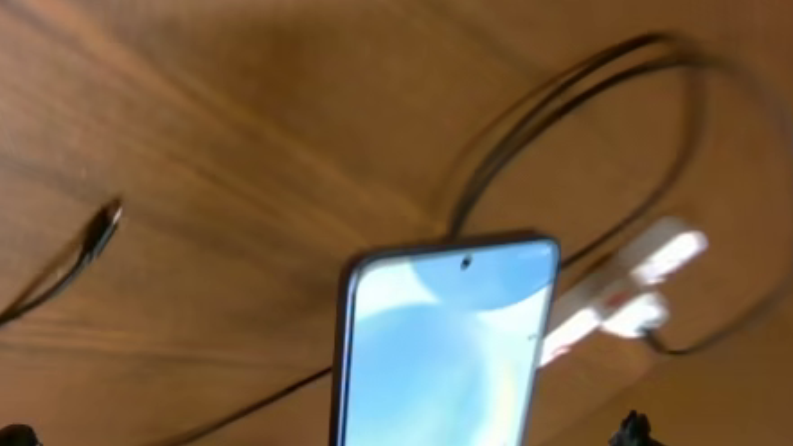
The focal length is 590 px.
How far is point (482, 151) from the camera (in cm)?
35.8
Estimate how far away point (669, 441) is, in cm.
80.6
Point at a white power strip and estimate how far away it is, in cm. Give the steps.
Pixel: (612, 303)
Endpoints: (597, 265), (643, 329)
Span in the image = √((643 − 597)² + (329 − 265)²) = 79 px
Real span ≈ 6.7 cm
Distance from the camera = focal length × real span / span in the image = 590 × 6.7 / 79 = 50.0 cm
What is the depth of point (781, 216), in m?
0.60
